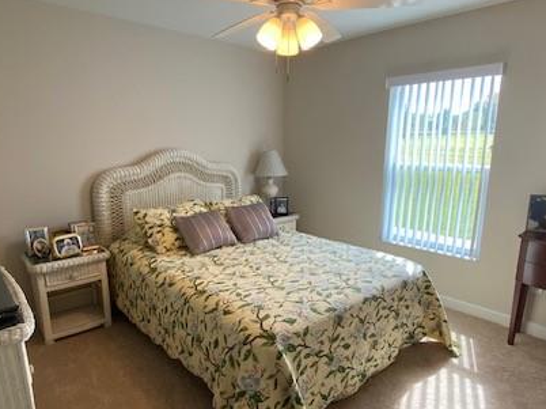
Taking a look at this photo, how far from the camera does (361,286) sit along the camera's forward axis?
2.09 meters

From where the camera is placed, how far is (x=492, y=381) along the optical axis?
219cm

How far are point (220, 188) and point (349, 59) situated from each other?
5.76 ft

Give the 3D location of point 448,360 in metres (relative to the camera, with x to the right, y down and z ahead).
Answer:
(1.15, 1.03, 2.39)

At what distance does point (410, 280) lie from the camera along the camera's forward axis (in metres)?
2.29

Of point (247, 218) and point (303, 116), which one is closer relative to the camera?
point (247, 218)

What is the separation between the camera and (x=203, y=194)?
11.5 feet

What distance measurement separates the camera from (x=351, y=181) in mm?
3685

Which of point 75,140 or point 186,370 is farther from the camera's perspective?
point 75,140

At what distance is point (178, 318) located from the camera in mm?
2069

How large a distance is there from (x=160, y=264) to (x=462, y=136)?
8.13 ft

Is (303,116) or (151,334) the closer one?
(151,334)

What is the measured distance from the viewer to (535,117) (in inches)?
102

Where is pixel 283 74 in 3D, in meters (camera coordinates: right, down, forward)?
(0.11, -1.45, 4.11)

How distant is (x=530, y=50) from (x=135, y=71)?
2.93 m

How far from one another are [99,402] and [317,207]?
2.74m

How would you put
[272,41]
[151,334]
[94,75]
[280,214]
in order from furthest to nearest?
[280,214]
[94,75]
[151,334]
[272,41]

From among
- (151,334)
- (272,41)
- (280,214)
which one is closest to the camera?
(272,41)

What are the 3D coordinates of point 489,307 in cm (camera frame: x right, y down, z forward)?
(172, 82, 293)

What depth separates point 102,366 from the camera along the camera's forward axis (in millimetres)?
2278

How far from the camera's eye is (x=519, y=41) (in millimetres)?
2599

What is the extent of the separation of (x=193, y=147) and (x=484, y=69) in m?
2.45

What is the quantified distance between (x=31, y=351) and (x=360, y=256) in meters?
2.37
